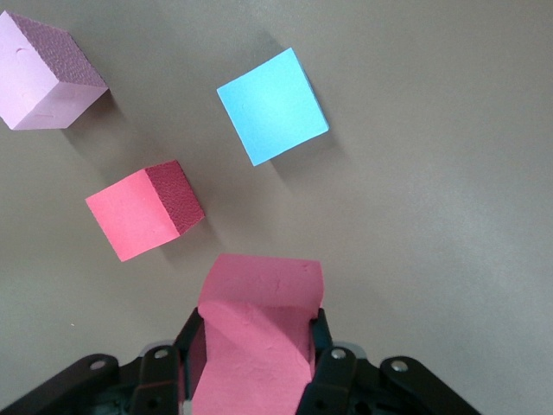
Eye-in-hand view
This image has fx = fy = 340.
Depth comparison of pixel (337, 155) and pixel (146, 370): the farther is pixel (337, 155).
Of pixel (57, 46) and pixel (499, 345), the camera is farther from pixel (499, 345).
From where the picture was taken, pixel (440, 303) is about 314 mm away.
